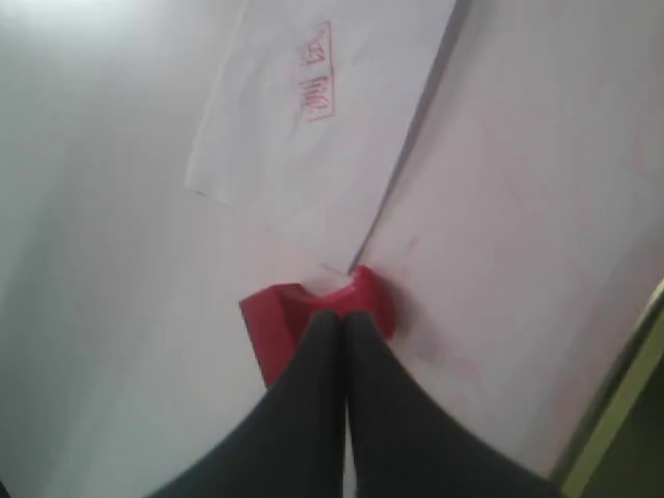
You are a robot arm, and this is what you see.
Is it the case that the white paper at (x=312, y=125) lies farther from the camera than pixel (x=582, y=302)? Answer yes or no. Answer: Yes.
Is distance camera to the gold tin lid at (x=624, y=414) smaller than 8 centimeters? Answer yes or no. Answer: No.
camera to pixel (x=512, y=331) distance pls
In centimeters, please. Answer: 17.2 centimeters.
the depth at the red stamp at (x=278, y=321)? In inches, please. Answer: 7.1 inches.
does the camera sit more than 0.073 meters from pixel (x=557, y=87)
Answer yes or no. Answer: Yes.
